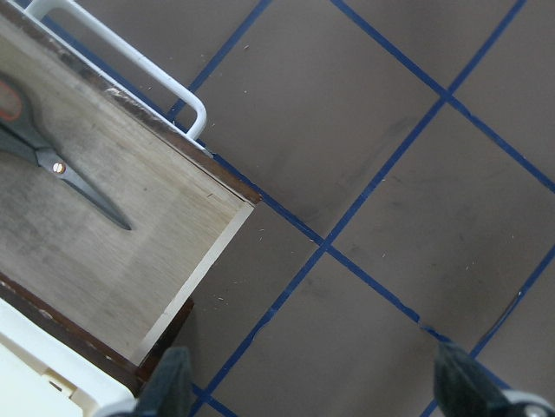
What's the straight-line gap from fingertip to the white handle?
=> About 256 mm
